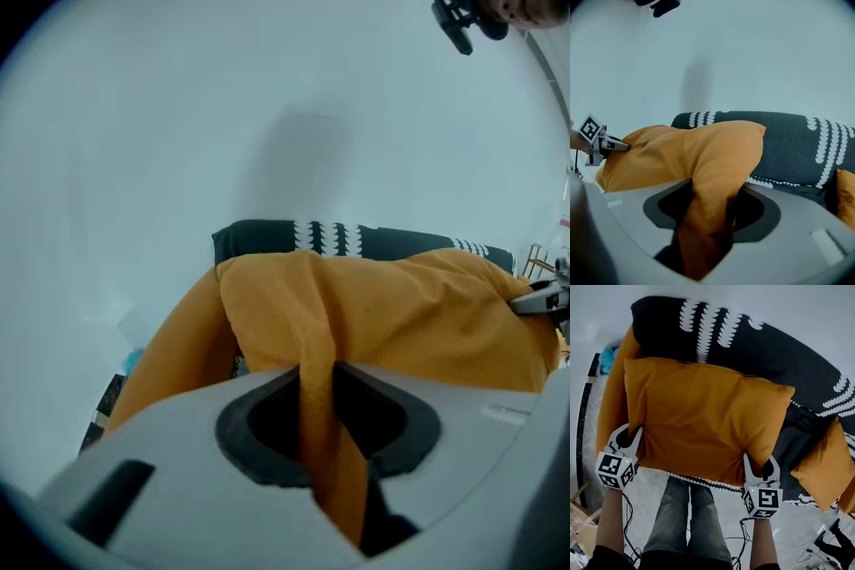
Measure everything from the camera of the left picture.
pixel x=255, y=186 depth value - 387 mm
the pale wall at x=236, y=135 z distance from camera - 325 mm
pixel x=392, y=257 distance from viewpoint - 407 mm
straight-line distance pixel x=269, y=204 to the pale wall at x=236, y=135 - 196 mm
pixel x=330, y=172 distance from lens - 372 mm
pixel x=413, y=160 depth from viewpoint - 339 mm
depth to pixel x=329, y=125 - 312 mm
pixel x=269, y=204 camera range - 409 mm
